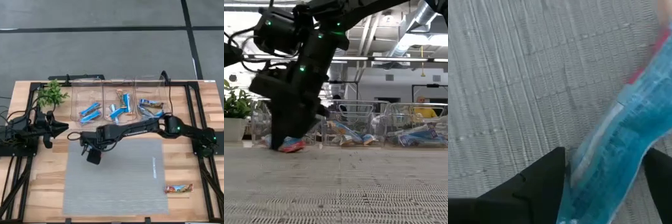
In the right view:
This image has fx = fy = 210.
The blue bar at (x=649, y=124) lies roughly 27 mm from the fingertips.
